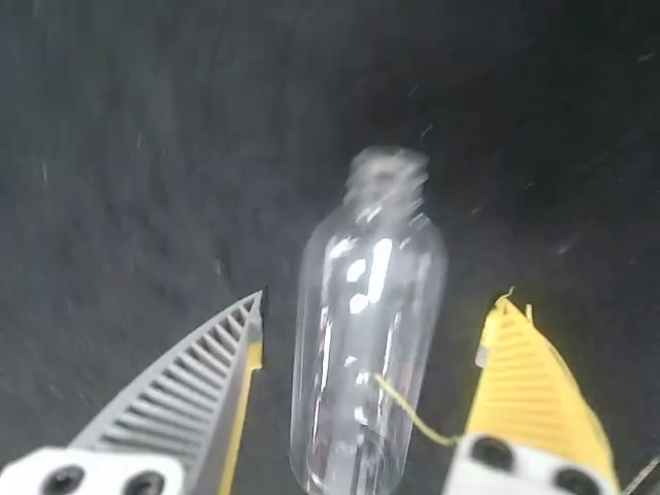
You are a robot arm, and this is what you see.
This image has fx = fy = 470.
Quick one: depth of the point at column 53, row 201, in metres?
The camera is 0.168 m from the point at column 53, row 201.
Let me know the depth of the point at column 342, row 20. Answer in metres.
The point at column 342, row 20 sits about 0.133 m away.
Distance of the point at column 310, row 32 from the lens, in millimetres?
Its depth is about 135 mm.
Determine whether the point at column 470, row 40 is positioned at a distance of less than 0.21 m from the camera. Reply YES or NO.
YES
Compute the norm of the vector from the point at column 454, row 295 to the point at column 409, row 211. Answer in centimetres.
About 3.6 cm.
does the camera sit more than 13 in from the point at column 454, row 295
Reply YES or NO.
NO
